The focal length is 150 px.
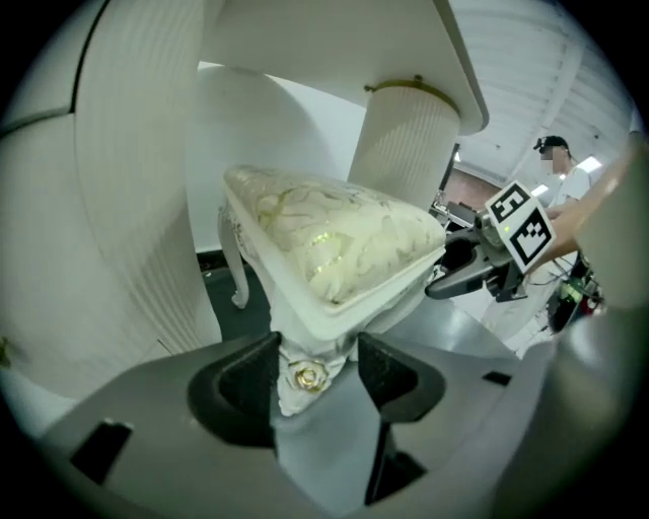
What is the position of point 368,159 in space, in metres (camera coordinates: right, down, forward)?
(0.116, -0.252, 0.337)

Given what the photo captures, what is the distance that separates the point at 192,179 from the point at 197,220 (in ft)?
0.478

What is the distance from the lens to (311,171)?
2.016 ft

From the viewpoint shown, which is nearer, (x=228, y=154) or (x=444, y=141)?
(x=444, y=141)

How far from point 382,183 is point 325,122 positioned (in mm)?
433

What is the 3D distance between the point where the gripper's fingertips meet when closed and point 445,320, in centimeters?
84.1

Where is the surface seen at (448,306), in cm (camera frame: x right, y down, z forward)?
(72.1, 27.1, 71.1)

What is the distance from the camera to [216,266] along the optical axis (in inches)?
23.11

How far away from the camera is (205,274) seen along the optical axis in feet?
1.750

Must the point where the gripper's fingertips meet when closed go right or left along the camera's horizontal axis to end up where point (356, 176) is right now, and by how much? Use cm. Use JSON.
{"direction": "right", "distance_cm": 8.3}

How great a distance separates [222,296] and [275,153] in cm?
55.3

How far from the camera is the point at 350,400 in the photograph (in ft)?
1.018

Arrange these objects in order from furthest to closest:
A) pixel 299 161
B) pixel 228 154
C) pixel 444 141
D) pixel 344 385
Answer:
pixel 299 161, pixel 228 154, pixel 344 385, pixel 444 141

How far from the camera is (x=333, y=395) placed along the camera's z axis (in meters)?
0.317

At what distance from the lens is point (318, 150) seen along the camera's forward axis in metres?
0.569

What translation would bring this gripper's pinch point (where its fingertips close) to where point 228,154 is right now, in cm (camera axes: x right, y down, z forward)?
(-31.2, -39.4, 28.2)

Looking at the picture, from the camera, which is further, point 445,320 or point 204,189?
point 445,320

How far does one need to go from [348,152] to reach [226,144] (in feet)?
1.749

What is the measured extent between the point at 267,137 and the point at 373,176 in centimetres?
39.4

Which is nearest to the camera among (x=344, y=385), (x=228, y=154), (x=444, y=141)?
(x=444, y=141)

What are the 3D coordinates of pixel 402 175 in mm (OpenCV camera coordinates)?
(186, -197, 310)

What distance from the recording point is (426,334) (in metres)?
0.546

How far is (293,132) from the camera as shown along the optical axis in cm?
46.5

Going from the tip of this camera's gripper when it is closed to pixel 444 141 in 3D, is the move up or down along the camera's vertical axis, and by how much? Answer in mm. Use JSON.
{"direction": "up", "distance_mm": 336}

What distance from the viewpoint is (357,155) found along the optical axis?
0.363 meters

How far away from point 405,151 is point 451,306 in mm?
878
